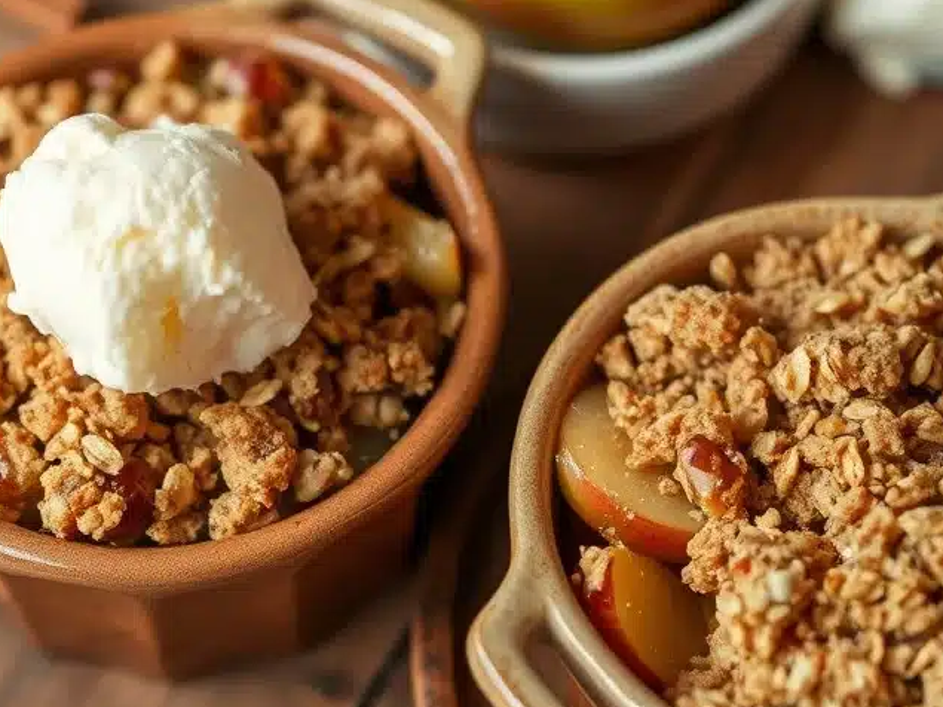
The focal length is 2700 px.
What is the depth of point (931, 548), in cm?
41.7
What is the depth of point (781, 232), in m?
0.472
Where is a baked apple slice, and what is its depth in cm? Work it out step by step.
Pixel: (618, 484)
Edge pixels: (566, 416), (679, 565)
Apparent size = √((679 - 566)² + (565 - 416)²) = 187 px
Real size ≈ 3.1 cm
Distance = focal length · real size / apparent size = 2700 · 3.1 / 187 = 44.8 cm
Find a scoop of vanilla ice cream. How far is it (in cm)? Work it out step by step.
Pixel: (150, 254)
Edge pixels: (8, 181), (302, 324)
Apparent size = √((302 - 8)² + (324 - 181)²) = 327 px
Real size ≈ 5.4 cm
Distance = focal length · real size / apparent size = 2700 · 5.4 / 327 = 44.6 cm
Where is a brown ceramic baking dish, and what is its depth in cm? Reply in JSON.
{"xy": [290, 550], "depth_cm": 44.3}
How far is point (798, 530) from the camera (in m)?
0.433
